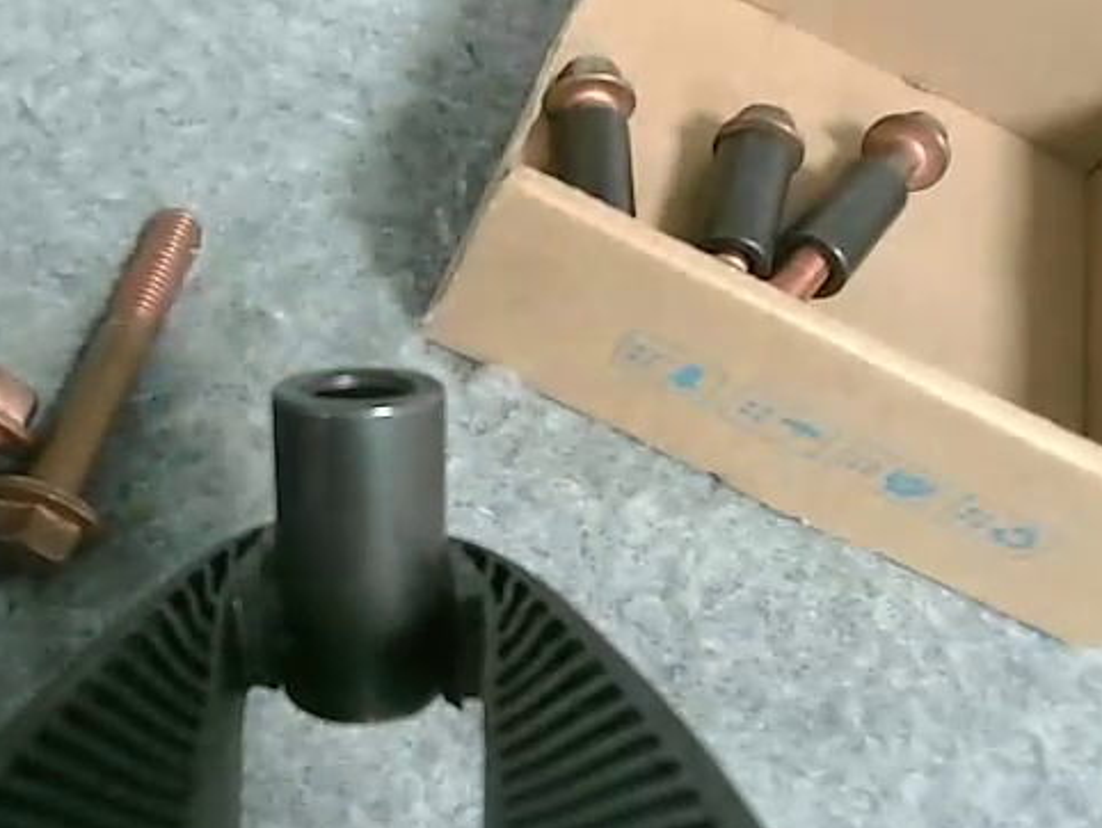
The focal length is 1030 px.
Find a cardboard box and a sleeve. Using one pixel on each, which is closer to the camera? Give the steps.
Cardboard box: pixel (805, 428), depth ≈ 18.1 cm
Sleeve: pixel (360, 504), depth ≈ 11.0 cm
Compare the depths: 11.0 < 18.1
Closer to the camera: sleeve
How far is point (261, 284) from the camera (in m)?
0.198
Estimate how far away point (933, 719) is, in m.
0.190
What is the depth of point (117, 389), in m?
0.174
